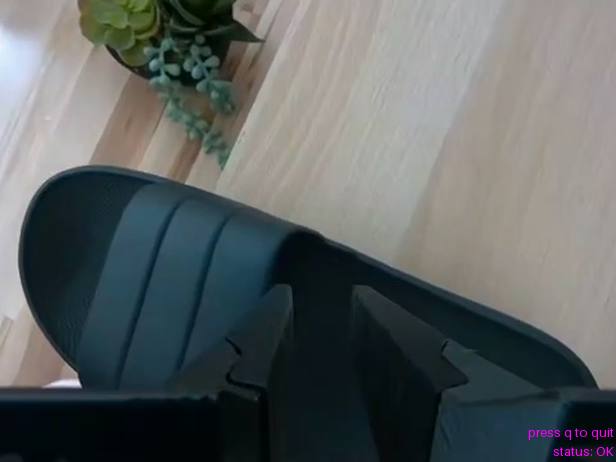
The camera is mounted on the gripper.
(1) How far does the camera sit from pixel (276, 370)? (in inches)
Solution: 2.9 inches
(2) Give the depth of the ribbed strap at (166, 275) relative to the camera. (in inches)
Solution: 5.5 inches
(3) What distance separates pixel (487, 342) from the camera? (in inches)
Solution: 6.0 inches
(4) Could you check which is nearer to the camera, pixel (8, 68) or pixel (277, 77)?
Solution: pixel (277, 77)
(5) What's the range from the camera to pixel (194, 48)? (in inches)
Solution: 11.3 inches
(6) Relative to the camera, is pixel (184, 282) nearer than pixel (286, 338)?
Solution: no
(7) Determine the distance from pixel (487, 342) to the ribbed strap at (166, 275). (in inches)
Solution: 4.6 inches
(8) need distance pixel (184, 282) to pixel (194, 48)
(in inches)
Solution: 8.3 inches
